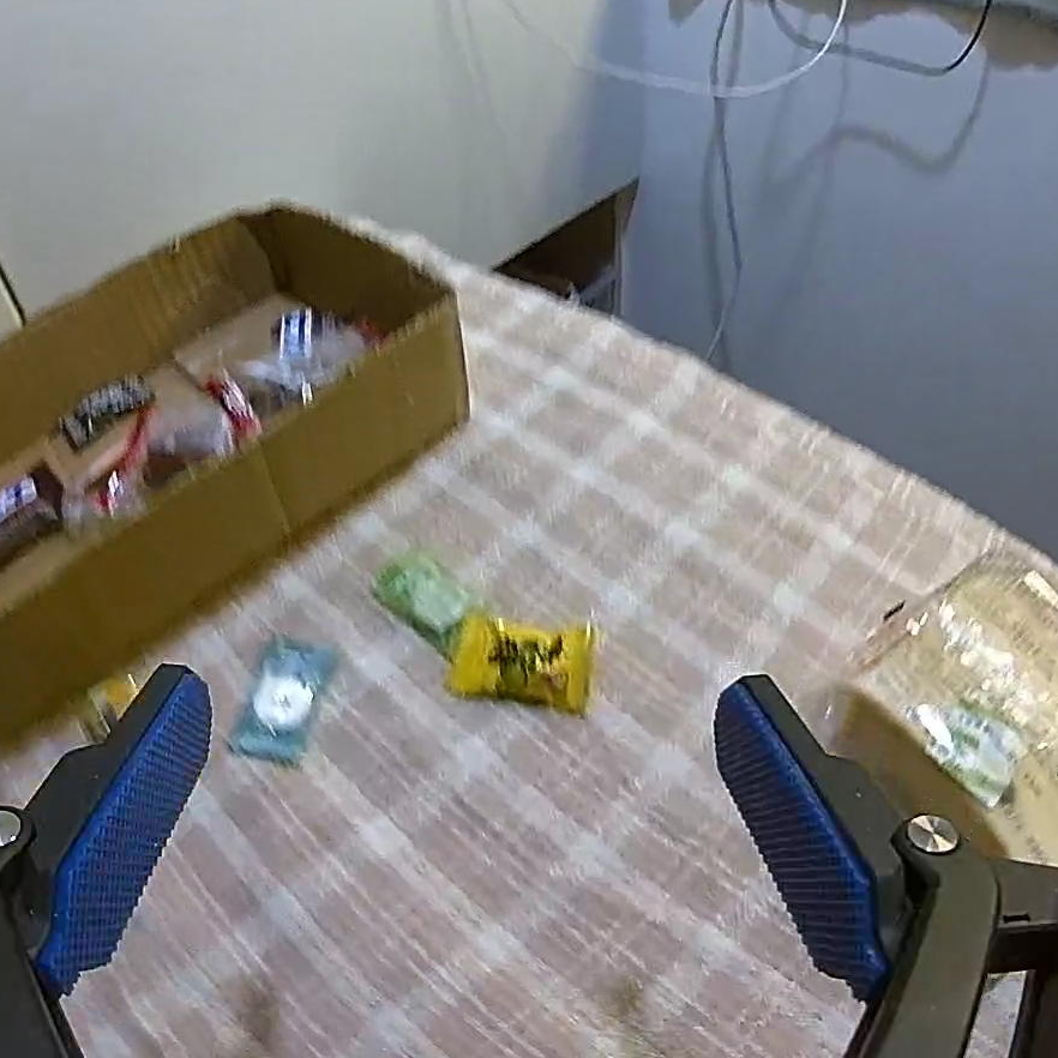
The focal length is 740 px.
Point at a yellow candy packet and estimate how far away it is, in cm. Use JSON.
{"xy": [502, 657], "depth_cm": 23.9}
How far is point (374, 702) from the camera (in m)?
0.240
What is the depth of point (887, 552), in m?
0.254
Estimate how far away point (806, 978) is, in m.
0.159
